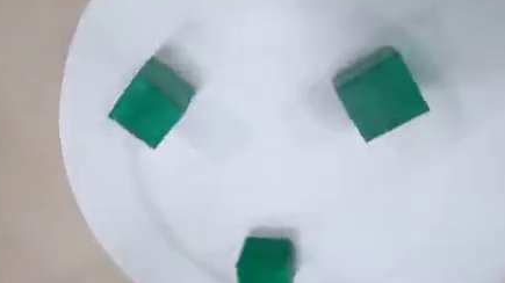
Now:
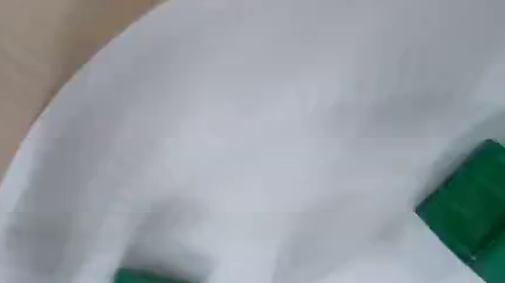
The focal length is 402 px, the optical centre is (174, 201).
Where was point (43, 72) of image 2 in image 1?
out of view
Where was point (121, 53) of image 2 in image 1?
out of view
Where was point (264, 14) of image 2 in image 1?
out of view
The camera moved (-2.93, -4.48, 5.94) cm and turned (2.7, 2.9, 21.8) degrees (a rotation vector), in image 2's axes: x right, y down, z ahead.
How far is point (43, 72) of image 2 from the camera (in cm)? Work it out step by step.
Same point in image 1: out of view, so can't triangulate
Estimated depth ≈ 7.7 cm
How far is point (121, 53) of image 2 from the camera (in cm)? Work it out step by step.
Same point in image 1: out of view, so can't triangulate
Estimated depth ≈ 7.1 cm
